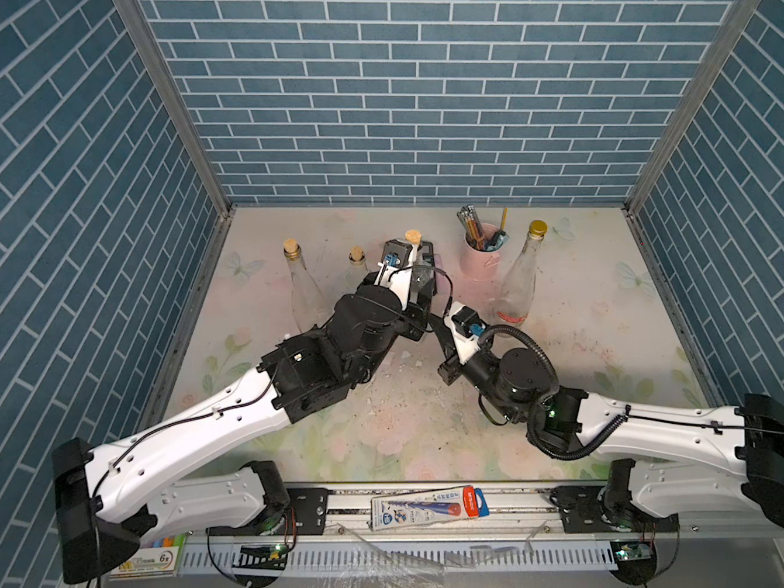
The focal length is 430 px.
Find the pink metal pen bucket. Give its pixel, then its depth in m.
(478, 266), 1.014 m
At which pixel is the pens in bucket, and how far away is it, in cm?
(475, 237), 101.0 cm
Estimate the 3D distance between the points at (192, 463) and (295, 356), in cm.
14.0
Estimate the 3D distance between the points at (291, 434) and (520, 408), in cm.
48.5
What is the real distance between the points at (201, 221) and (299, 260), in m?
0.580
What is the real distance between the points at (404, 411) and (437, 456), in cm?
10.5
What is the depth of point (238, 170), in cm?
117.7
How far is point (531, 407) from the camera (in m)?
0.551
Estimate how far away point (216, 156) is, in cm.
113.7
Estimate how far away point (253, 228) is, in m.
1.197
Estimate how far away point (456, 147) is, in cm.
111.4
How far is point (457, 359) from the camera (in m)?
0.637
